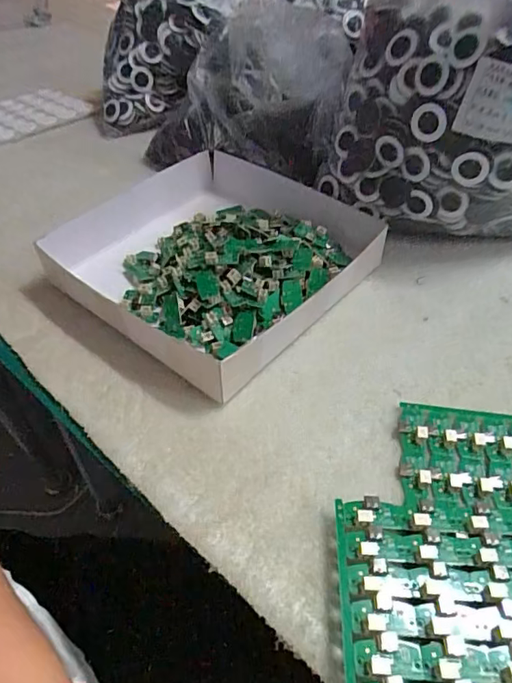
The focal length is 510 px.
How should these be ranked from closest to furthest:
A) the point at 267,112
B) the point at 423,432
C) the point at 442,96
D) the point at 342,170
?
the point at 423,432 → the point at 442,96 → the point at 342,170 → the point at 267,112

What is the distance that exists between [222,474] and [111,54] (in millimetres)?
549

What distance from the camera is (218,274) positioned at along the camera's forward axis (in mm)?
389

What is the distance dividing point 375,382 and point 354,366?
0.02 meters

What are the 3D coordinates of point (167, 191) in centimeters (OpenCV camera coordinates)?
(-8.4, -14.2, 47.9)

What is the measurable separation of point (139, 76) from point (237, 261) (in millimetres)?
336

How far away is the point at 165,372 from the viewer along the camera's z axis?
35.6cm

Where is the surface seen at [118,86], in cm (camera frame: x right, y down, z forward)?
(-16.2, -30.2, 60.0)

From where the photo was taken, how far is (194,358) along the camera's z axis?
0.33 metres

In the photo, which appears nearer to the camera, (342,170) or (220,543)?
(220,543)

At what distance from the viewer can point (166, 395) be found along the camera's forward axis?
1.137 feet

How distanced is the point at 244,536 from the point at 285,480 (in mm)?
41

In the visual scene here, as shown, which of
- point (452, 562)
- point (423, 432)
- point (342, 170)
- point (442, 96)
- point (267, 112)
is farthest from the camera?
point (267, 112)

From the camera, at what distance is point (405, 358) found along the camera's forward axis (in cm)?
37.1

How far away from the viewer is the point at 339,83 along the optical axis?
1.530 ft

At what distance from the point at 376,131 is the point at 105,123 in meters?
0.35

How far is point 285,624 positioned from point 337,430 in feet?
0.39

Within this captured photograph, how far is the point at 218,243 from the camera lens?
1.335 ft

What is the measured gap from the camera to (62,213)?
0.49m

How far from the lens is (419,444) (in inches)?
12.35

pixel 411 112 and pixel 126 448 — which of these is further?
pixel 411 112

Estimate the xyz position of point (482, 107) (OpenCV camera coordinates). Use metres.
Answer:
(0.158, -0.163, 0.354)

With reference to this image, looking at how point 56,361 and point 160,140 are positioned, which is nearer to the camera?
point 56,361
